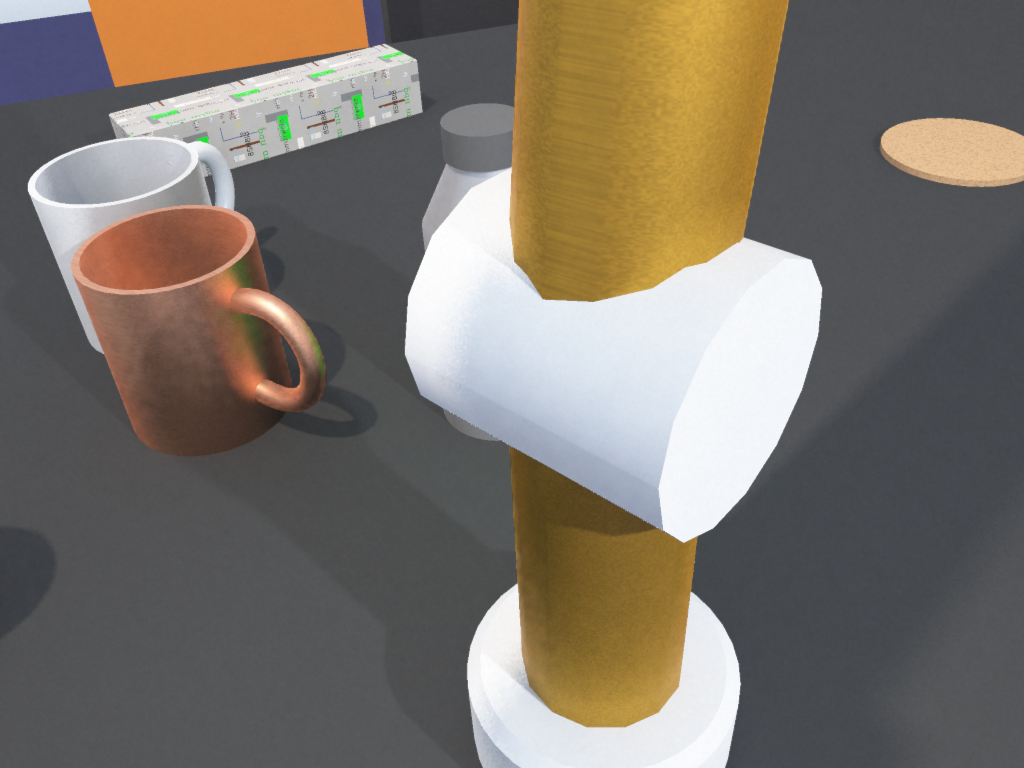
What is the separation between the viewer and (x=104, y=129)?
67.0 centimetres

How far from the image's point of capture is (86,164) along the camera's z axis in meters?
0.443

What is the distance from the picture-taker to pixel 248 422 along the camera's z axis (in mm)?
383

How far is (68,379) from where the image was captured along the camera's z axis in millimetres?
429

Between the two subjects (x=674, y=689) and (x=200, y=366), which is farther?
(x=200, y=366)

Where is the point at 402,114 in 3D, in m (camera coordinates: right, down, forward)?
(-0.079, -0.194, 0.659)

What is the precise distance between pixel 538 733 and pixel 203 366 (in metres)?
0.200

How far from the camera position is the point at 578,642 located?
0.719ft

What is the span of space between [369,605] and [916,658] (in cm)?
18.1

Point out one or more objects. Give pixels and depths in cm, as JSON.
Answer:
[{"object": "coaster", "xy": [956, 151], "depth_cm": 57.1}, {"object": "mug", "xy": [195, 329], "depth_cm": 34.8}]

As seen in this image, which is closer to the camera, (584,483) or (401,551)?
(584,483)

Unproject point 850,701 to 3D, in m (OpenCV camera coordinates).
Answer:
(0.104, 0.097, 0.281)

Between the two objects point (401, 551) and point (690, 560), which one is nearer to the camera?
point (690, 560)

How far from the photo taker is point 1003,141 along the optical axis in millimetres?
579

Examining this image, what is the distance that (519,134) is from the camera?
0.160m

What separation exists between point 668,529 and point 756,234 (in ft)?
1.226

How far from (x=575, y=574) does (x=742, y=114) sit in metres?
0.105

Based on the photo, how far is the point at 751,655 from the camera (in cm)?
29.5
